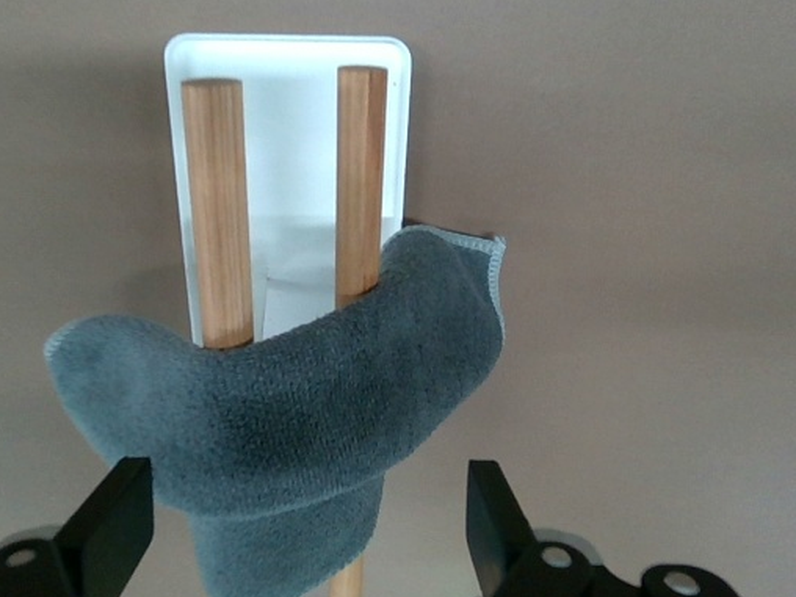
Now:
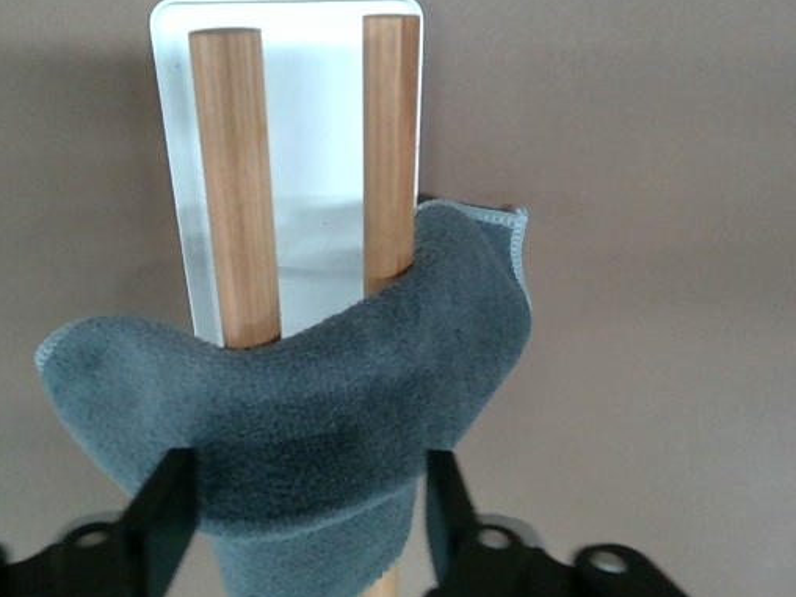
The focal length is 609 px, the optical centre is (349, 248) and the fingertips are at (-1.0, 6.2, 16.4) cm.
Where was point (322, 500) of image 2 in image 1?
[281, 487]
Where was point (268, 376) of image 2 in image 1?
[237, 374]
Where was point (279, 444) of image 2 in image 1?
[245, 435]
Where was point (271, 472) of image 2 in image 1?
[237, 459]
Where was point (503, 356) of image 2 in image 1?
[468, 372]
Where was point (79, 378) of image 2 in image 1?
[80, 369]
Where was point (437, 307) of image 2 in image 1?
[398, 324]
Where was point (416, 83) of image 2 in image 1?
[383, 126]
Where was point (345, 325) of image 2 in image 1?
[309, 334]
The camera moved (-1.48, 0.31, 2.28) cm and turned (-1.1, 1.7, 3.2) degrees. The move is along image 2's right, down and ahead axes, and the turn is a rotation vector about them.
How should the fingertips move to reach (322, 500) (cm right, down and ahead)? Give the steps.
Match in image 1: (281, 487)
Lens distortion: small
Without the rotation = (281, 487) rotated by (1.1, -1.7, -3.2) degrees = (276, 478)
Disparity in x = 276 - 322 = -46 px
Pixels from centre = 276 - 349 = -73 px
Depth = (focal length · move right - pixels from centre · move ahead) / disparity = (609 · (-1.48) - (-73) · 2.28) / (-46) = (-901.32 - (-166.44)) / (-46) = -734.88 / (-46) = 16.0 cm
Right of the camera = (x - centre x) · depth / focal length = (322 - 349) · 16.0 / 609 = -0.7 cm
Down from the camera = (y - centre y) · depth / focal length = (500 - 248) · 16.0 / 609 = 6.6 cm
Offset = (right, down, depth) - fingertips = (-0.7, 6.6, 16.0) - (-1.0, 6.2, 16.4) = (0.3, 0.4, -0.4) cm
Between the fingers? yes
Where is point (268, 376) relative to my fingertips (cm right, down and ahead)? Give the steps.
Match in image 1: (237, 374)
Lens distortion: small
Without the rotation = (237, 374) rotated by (1.1, -1.7, -3.2) degrees = (226, 369)
Disparity in x = 226 - 268 = -42 px
Pixels from centre = 226 - 349 = -123 px
Depth = (focal length · move right - pixels from centre · move ahead) / disparity = (609 · (-1.48) - (-123) · 2.28) / (-42) = (-901.32 - (-280.44)) / (-42) = -620.88 / (-42) = 14.8 cm
Right of the camera = (x - centre x) · depth / focal length = (268 - 349) · 14.8 / 609 = -2.0 cm
Down from the camera = (y - centre y) · depth / focal length = (376 - 248) · 14.8 / 609 = 3.1 cm
Offset = (right, down, depth) - fingertips = (-2.0, 3.1, 14.8) - (-1.0, 6.2, 16.4) = (-1.0, -3.1, -1.6) cm
Between the fingers? no
